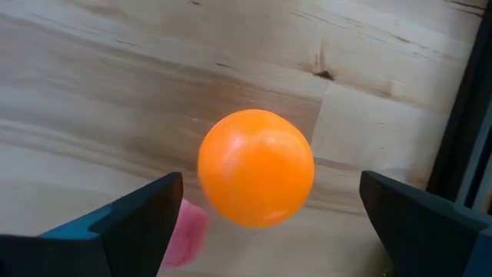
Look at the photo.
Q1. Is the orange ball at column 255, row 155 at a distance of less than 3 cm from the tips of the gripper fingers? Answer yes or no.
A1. Yes

